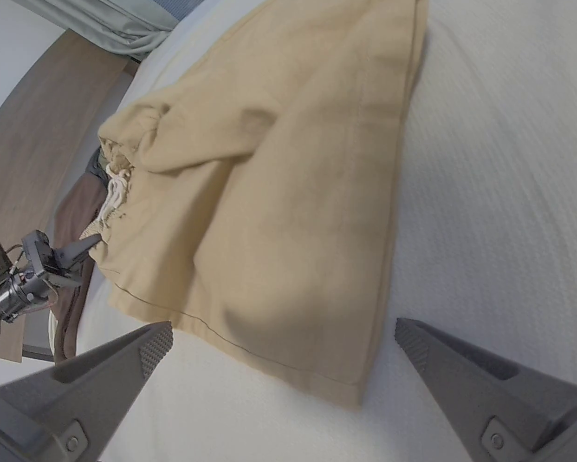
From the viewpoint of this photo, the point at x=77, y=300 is 13.6 inches away.
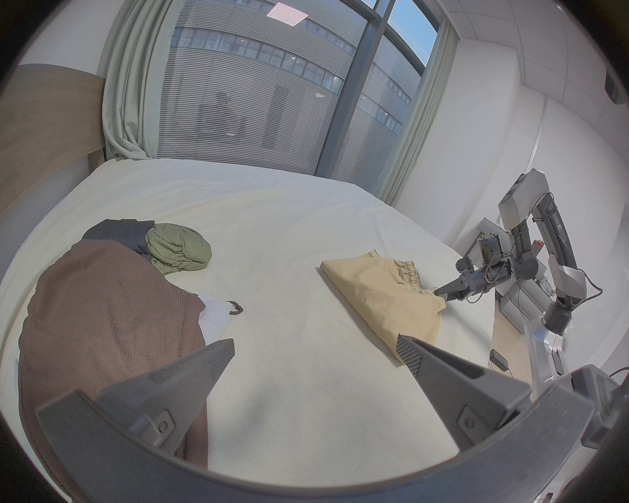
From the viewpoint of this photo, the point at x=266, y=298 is 10.7 inches away.
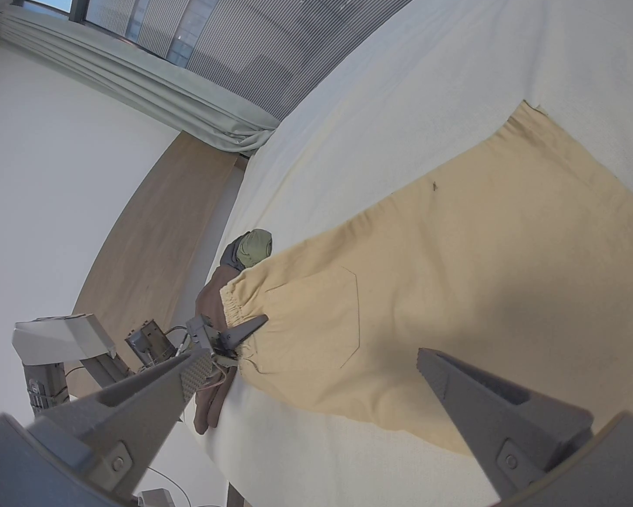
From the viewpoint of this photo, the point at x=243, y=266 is 22.6 inches away.
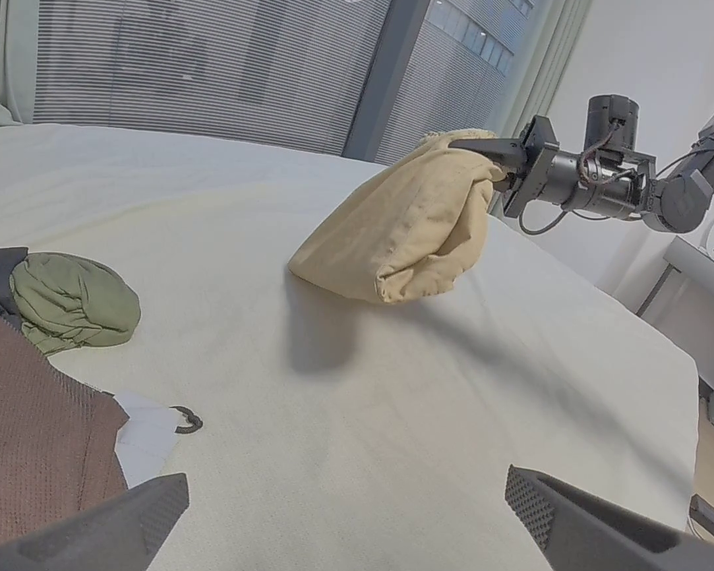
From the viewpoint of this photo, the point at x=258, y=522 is 7.2 inches away.
